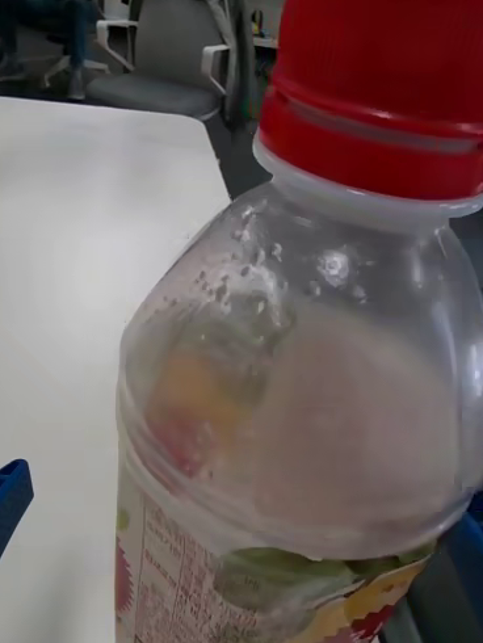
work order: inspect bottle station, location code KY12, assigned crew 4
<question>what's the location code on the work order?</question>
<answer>KY12</answer>
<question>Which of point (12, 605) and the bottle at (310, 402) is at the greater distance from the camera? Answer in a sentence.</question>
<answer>That would be point (12, 605).</answer>
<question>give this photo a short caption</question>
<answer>a clear plastic bottle with a red cap stands close to the camera in front of a white table in an office-like room.</answer>
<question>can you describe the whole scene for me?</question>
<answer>a see-through plastic bottle with a red cap and a colourful printed label fills the right side of the view, with droplets on the inside near its shoulder. a white tabletop is to its left, and a grey office chair with light armrests sits in the background. blue pieces, likely the gripper's fingers, poke in at the lower left and right edges.</answer>
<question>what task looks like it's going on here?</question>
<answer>probably reaching for or handling a bottle</answer>
